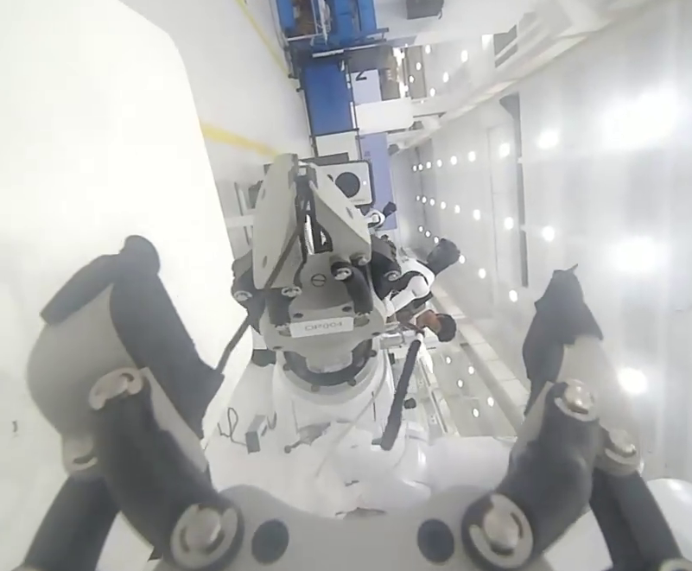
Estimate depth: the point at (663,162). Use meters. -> 3.590 m
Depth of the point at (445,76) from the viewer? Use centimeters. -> 634.4 cm
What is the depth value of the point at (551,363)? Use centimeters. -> 9.3 cm
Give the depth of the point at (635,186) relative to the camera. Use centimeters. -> 391.9 cm
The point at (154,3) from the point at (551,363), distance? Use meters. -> 2.597 m
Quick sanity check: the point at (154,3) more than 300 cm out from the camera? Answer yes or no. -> no
